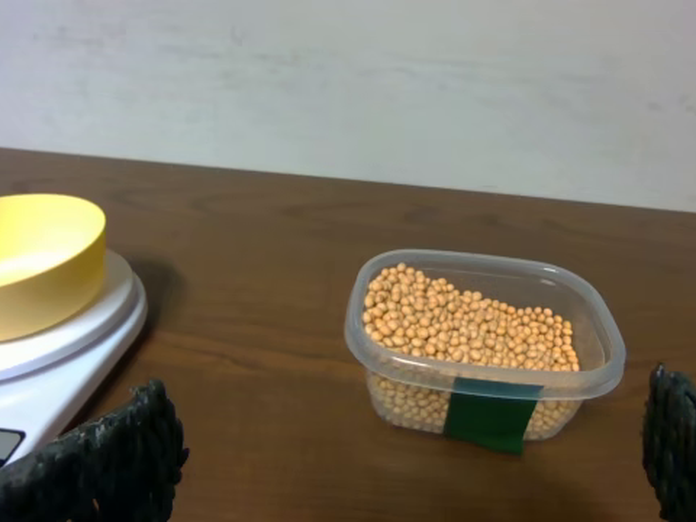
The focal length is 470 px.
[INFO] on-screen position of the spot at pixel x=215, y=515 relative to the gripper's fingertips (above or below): Below.
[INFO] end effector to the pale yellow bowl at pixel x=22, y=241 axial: 22.8 cm.
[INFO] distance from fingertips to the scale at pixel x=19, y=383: 28.1 cm.
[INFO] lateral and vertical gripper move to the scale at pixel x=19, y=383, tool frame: Left 22.0 cm / down 10.5 cm.
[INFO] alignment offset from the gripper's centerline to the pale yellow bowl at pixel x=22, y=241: Left 26.6 cm / down 5.3 cm.
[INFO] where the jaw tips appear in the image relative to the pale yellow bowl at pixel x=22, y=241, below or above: Below.
